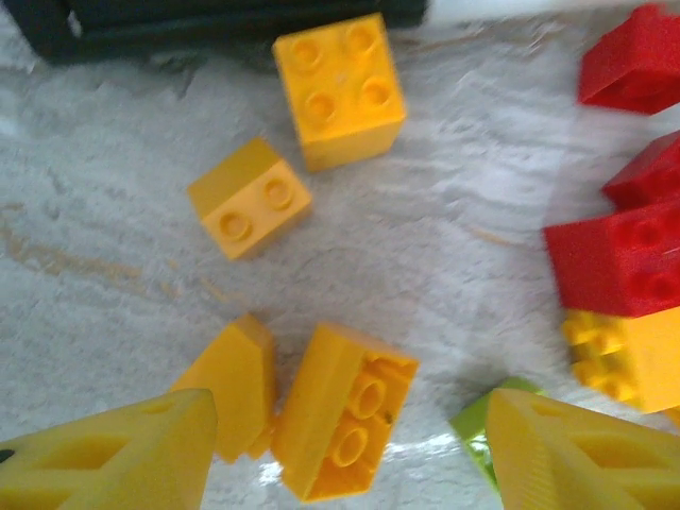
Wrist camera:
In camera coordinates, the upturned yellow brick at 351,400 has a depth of 12.8 centimeters.
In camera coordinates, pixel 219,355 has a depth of 12.3 centimeters.
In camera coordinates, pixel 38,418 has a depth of 14.9 centimeters.
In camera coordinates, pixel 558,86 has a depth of 16.3 centimeters.
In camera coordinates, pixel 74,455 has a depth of 6.9 centimeters.
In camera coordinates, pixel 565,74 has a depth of 16.3 centimeters.
